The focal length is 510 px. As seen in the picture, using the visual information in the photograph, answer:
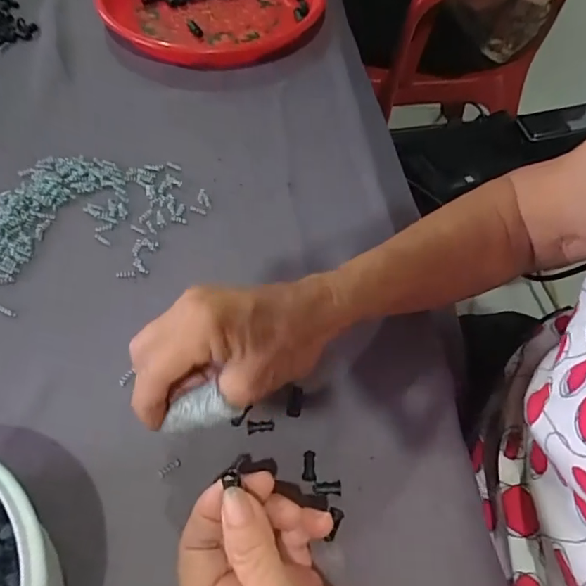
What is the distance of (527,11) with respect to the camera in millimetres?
755

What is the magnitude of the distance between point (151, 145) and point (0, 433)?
0.863 feet

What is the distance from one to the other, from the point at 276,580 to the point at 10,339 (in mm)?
248

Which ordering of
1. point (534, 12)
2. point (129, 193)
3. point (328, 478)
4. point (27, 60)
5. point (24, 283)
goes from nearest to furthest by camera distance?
point (328, 478)
point (24, 283)
point (129, 193)
point (27, 60)
point (534, 12)

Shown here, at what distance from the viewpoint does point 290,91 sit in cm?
52.4

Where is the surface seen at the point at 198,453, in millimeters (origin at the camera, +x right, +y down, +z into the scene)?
(-58, 98, 312)

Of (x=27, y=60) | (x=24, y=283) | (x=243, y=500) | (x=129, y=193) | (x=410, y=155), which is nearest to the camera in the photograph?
(x=243, y=500)

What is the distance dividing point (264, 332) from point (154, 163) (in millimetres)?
251

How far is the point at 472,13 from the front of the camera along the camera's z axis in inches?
27.41

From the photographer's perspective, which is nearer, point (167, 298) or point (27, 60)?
point (167, 298)

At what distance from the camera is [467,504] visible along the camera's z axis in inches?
11.83

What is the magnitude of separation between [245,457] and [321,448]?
0.047 meters

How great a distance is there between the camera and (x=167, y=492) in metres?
0.301

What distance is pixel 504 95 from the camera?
2.908 ft

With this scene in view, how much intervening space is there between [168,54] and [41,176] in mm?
195

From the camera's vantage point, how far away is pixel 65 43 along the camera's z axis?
54.6 centimetres

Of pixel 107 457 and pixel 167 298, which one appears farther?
pixel 167 298

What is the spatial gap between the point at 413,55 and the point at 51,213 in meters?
0.605

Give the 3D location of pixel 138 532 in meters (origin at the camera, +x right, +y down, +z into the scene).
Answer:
(-0.088, 0.136, 0.289)

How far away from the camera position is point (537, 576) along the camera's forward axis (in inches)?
12.62

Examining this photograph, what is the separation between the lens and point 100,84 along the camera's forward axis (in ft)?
1.616

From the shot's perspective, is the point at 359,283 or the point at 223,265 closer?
the point at 359,283

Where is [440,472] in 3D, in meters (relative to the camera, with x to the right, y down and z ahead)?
(0.089, 0.109, 0.311)
